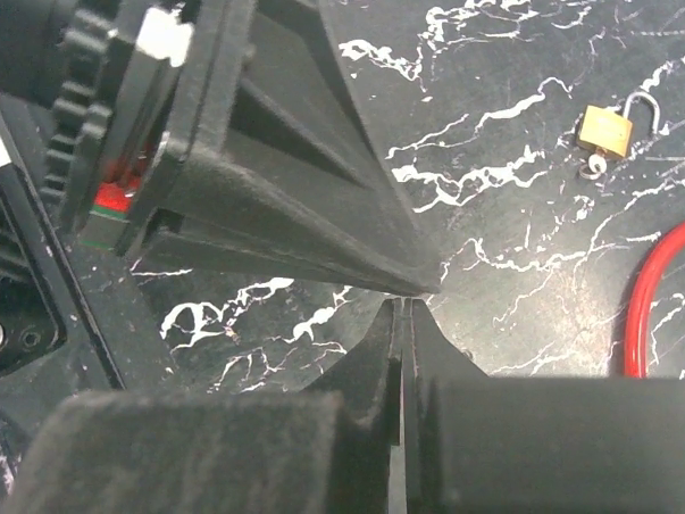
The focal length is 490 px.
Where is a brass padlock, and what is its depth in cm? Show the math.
Position in the image: (606, 126)
Edge pixels: (594, 106), (627, 149)
Size in the image = sqrt((627 - 594)^2 + (149 - 106)^2) = 54 px
Real size ≈ 4.0 cm
Distance = focal length * real size / size in the image = 490 * 4.0 / 54 = 36.3 cm
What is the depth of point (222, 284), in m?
0.31
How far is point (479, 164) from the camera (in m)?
0.35
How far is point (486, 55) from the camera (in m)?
0.38
